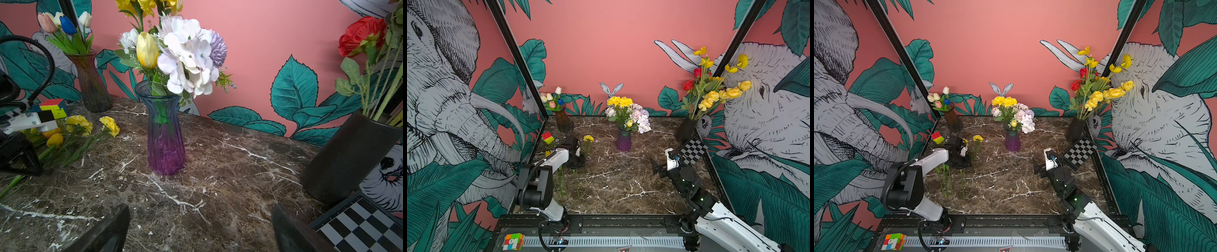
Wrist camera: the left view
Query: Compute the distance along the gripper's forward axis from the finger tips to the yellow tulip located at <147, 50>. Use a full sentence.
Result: In the pointing direction, the distance still to close between the jaws and the yellow tulip located at <147, 50> is 0.164 m.
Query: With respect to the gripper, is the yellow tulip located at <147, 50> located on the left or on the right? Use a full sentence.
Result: To grasp the yellow tulip located at <147, 50>, the jaws have to slide left.
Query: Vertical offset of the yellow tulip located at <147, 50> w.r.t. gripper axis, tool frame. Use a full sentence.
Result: Relative to where the jaws point in the wrist view, the yellow tulip located at <147, 50> is 0.092 m up.
